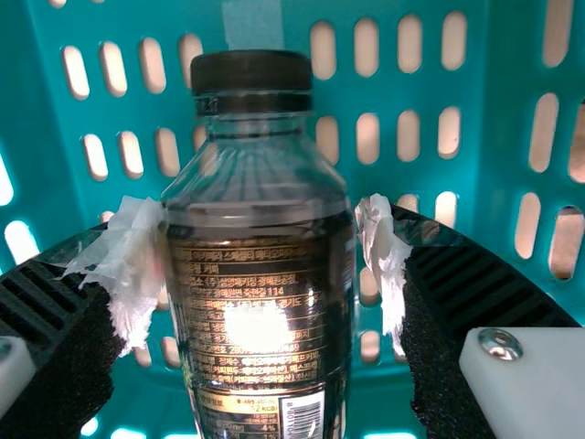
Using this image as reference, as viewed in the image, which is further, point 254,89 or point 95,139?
point 95,139

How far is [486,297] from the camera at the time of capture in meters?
0.082

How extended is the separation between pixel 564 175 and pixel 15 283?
0.664 ft

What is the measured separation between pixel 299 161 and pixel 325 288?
1.49 inches

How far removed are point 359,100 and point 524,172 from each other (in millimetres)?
81

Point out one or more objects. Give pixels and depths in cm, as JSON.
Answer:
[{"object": "coffee bottle", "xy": [260, 247], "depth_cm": 9.4}]

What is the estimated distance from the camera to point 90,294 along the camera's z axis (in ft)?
0.282

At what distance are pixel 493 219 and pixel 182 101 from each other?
0.512ft

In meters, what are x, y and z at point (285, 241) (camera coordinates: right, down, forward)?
(-0.002, 0.007, 0.095)

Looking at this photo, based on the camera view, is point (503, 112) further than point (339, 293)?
Yes

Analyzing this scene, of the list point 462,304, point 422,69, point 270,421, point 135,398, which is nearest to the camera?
point 462,304

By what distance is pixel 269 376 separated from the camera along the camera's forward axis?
102mm

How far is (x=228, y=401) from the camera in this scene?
10.5 cm

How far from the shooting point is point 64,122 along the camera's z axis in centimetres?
16.9

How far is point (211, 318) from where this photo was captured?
100mm

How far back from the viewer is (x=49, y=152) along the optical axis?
16.6 cm

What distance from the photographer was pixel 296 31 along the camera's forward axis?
0.491 feet

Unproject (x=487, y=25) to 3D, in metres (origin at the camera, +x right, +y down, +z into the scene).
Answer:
(0.079, -0.077, 0.144)
